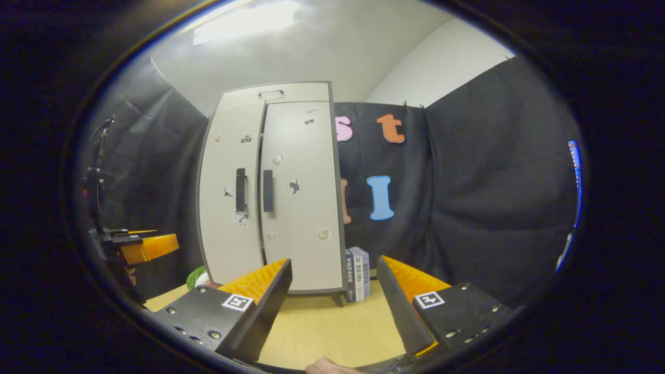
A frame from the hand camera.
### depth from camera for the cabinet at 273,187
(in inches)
19.7 inches.

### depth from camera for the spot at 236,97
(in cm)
54.7 centimetres.

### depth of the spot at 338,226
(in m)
0.523 metres.

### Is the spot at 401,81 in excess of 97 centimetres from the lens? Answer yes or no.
Yes.

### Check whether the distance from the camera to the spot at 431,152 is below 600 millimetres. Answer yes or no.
No.

